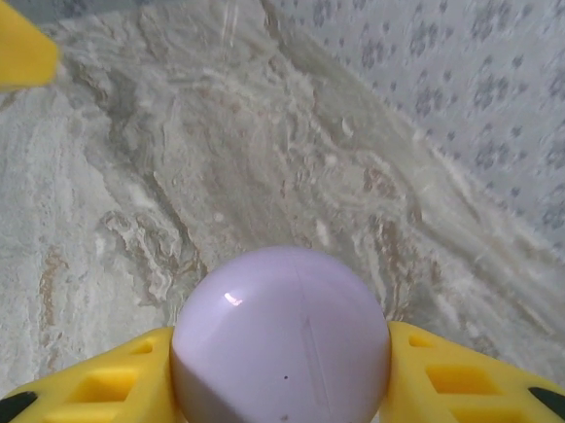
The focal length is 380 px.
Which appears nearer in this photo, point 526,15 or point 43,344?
point 43,344

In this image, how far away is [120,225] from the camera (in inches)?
14.23

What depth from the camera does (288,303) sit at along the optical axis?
7.9cm

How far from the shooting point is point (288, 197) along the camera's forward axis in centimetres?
43.4

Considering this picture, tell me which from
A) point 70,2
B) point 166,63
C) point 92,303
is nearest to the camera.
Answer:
point 92,303

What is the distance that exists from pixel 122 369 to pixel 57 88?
18.00 inches

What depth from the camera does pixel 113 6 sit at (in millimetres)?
588

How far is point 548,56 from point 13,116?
0.594 m

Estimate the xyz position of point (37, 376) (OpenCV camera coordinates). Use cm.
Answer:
(-18.3, 12.4, 28.1)

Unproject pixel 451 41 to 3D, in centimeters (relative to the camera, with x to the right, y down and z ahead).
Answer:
(22.2, -22.3, 49.4)

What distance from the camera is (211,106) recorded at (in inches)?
18.86

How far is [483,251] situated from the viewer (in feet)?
1.545

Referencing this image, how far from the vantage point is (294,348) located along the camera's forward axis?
7.8 cm

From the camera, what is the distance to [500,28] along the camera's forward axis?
449mm

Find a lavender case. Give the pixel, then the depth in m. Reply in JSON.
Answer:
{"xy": [279, 321], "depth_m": 0.078}

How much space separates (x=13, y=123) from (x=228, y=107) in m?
0.238

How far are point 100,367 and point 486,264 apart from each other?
0.480 m

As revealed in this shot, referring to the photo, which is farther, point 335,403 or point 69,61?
point 69,61
